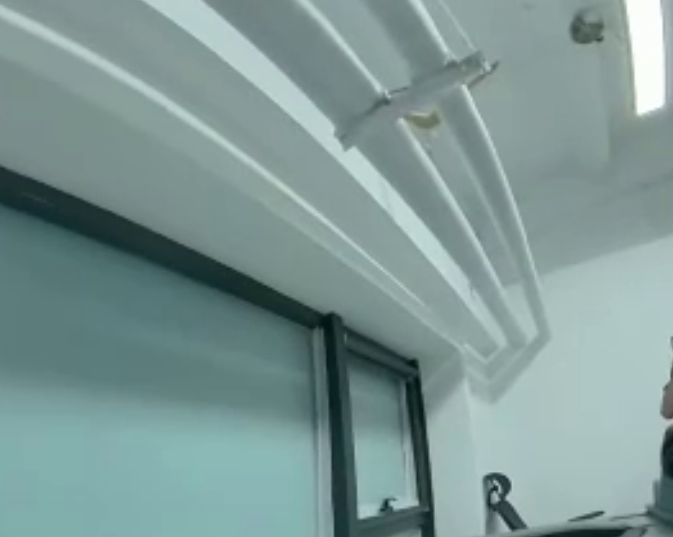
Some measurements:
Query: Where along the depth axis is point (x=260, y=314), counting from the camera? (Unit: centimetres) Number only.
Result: 126.6
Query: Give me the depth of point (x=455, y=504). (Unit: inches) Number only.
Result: 68.6
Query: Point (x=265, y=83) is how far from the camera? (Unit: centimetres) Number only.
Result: 88.7
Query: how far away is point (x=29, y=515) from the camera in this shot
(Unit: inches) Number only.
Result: 17.8
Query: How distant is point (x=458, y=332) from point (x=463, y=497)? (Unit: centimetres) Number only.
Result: 93.9
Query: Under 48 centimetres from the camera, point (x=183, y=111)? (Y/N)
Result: N
